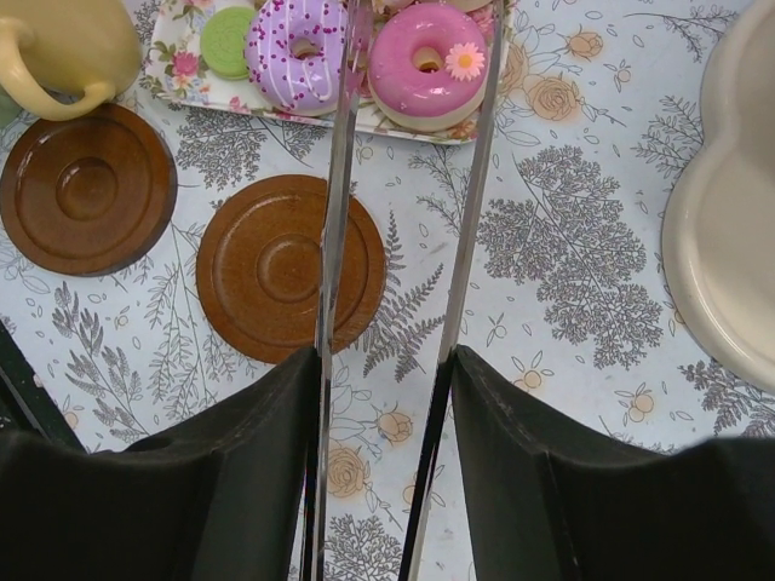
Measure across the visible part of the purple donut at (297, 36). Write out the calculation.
Actual size ≈ 5.1 cm
Edges: (246, 48), (340, 60)
Size in the image = √((340 - 246)² + (60 - 48)²) = 95 px
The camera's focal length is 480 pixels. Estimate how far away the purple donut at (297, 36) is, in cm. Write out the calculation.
Distance = focal length · actual size / size in the image = 480 · 5.1 / 95 = 25.8 cm
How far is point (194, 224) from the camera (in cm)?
29.0
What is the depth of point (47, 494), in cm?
3.7
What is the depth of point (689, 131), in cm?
27.2
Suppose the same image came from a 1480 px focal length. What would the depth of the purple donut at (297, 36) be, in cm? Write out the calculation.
Distance = focal length · actual size / size in the image = 1480 · 5.1 / 95 = 79.5 cm
